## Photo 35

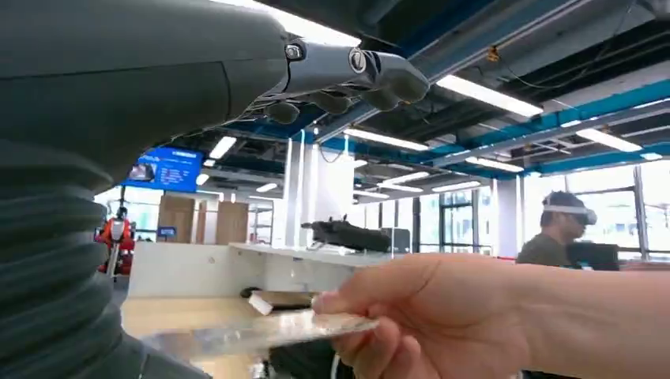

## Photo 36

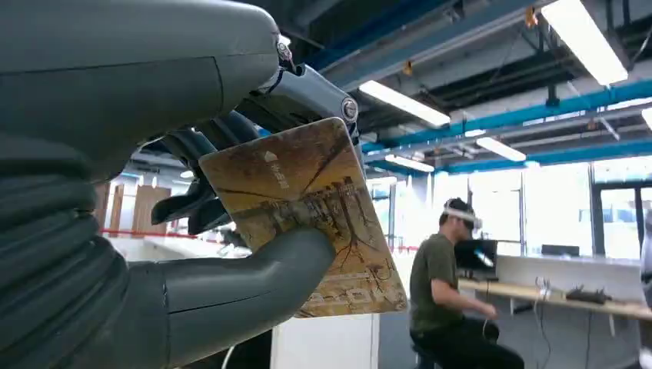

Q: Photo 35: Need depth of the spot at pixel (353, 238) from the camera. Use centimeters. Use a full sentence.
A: Relative to the camera, the spot at pixel (353, 238) sits at a depth of 75.2 cm.
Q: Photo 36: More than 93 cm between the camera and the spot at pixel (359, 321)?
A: no
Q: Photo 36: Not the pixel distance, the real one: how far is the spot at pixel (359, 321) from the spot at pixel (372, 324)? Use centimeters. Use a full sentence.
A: The Euclidean distance from the spot at pixel (359, 321) to the spot at pixel (372, 324) measures 3.3 cm.
